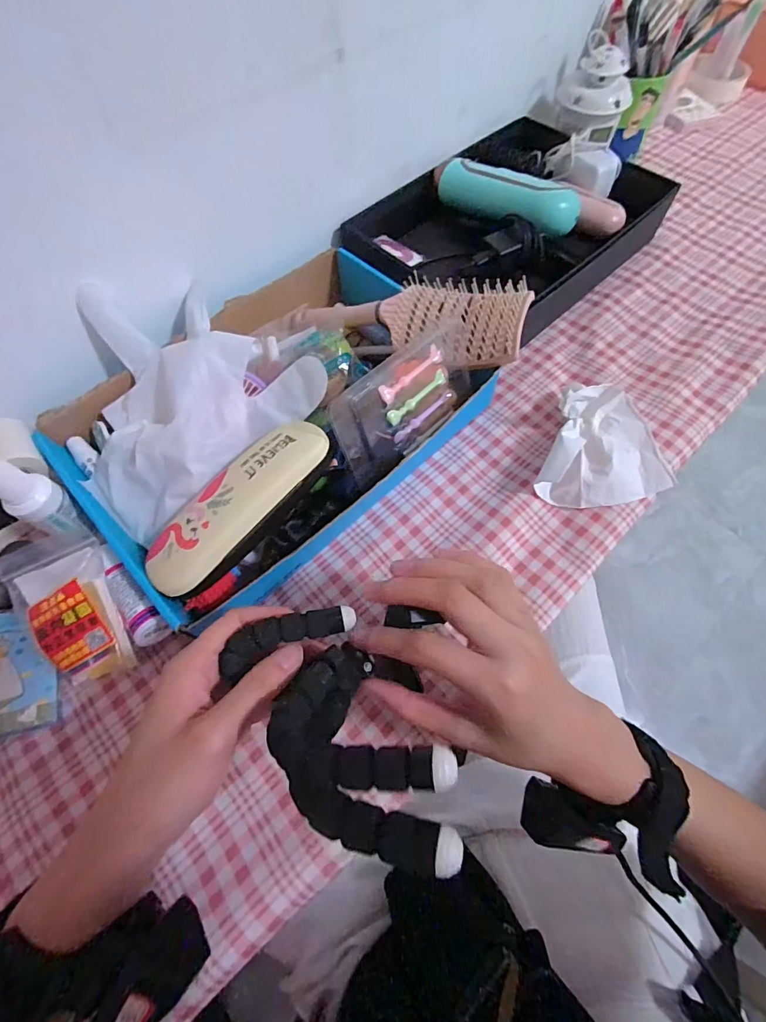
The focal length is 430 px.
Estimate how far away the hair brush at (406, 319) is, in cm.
38.0
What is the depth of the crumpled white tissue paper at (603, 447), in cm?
36.7
